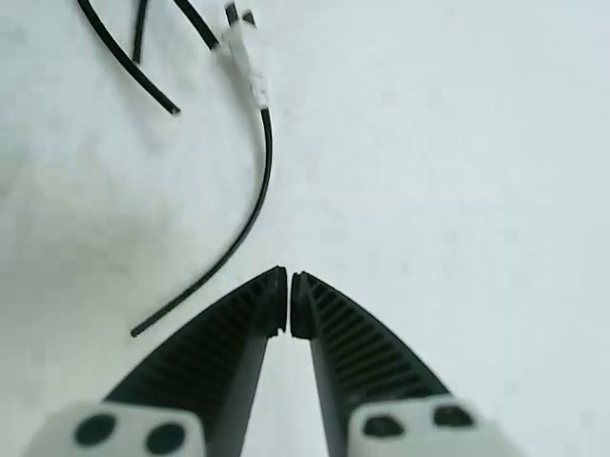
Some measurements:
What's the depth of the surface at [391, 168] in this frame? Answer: around 23 centimetres
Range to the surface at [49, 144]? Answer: around 20 centimetres
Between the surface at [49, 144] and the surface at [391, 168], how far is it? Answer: around 17 centimetres
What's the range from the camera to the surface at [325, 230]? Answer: around 22 centimetres
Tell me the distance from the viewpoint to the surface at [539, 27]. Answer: around 25 centimetres
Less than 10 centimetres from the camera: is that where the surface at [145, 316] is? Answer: no
